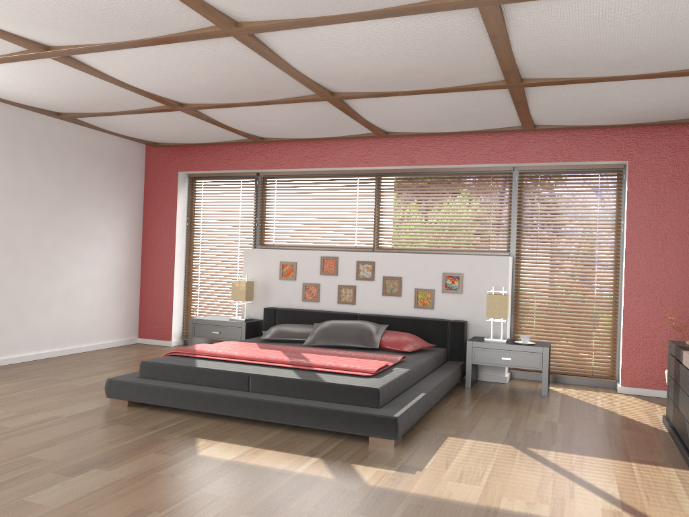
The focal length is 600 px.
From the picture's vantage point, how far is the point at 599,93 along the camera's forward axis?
13.9 ft

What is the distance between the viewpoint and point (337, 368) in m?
4.18

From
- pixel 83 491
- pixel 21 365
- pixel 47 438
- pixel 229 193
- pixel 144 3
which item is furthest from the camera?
pixel 229 193

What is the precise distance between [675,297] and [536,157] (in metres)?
1.75

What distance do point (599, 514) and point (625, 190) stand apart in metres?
3.74

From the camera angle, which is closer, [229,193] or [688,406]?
[688,406]

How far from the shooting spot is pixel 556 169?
5.77 m

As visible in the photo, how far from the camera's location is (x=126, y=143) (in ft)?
23.1

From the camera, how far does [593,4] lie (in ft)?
9.33

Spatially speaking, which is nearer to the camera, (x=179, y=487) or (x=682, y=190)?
(x=179, y=487)

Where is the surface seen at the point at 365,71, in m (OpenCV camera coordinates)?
(0.13, -1.21, 3.86)

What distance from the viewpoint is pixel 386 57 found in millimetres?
3581

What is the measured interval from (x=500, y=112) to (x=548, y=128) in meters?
0.81

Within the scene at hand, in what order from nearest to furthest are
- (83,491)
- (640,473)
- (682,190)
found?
(83,491) < (640,473) < (682,190)

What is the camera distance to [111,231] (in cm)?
686

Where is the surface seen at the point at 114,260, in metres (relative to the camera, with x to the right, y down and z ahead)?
(-2.67, 0.02, 6.92)

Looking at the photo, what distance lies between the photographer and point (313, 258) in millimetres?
6398

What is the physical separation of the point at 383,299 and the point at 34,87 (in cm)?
361

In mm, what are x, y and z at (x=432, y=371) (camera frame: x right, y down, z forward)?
(759, 966, 5117)

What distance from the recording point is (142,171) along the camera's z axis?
7.33 m

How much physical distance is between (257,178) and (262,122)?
163 centimetres

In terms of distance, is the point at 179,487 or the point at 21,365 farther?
the point at 21,365

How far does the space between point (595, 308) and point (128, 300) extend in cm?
520
